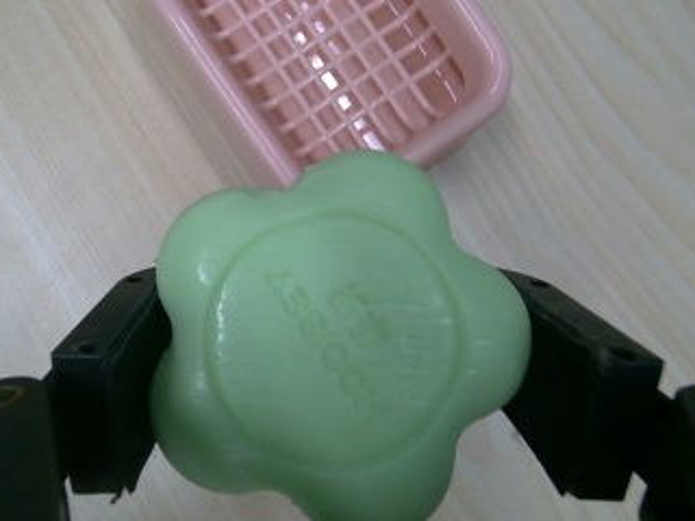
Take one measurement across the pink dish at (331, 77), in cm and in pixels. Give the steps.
Real size ≈ 9.3 cm
Opposite edges: (205, 92), (507, 92)
Size in pixels = 507 - 205 = 302 px
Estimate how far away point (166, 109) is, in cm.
17.5
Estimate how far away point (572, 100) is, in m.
0.179
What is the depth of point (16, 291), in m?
0.169
